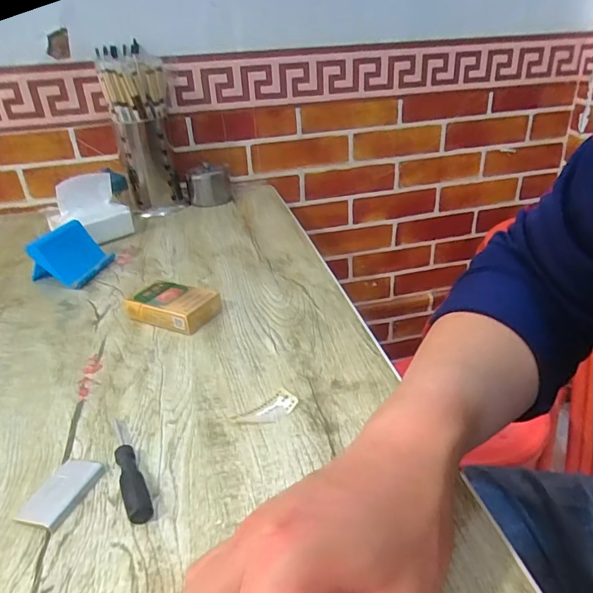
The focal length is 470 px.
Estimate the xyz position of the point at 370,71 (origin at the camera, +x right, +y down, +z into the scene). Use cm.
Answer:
(14.6, -44.1, 92.6)

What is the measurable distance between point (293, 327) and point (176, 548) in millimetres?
242

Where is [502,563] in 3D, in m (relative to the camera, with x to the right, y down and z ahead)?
(0.110, 0.142, 0.252)

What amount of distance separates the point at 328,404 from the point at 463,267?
1.015 metres

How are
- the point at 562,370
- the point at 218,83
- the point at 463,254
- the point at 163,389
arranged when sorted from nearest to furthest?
the point at 562,370, the point at 163,389, the point at 218,83, the point at 463,254

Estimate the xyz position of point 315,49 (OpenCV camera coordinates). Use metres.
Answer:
(0.034, -0.448, 0.855)

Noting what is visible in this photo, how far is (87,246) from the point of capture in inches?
25.21

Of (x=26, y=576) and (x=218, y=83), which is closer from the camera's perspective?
(x=26, y=576)

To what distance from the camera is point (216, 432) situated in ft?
1.163

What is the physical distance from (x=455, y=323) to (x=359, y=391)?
4.02 inches

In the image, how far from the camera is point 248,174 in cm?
98.8

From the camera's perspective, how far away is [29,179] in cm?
88.4

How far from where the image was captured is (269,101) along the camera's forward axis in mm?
902

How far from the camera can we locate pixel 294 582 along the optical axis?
0.170 m

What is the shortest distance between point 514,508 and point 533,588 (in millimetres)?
176

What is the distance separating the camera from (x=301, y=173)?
3.321 ft

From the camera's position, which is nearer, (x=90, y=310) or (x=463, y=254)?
(x=90, y=310)

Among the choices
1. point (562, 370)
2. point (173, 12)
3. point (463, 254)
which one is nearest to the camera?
point (562, 370)

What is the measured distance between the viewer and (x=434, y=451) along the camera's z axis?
22.8 centimetres

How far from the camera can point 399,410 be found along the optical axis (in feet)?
0.845

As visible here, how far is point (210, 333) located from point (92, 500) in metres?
0.202

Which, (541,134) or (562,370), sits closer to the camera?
(562,370)

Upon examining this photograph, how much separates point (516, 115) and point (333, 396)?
974 millimetres
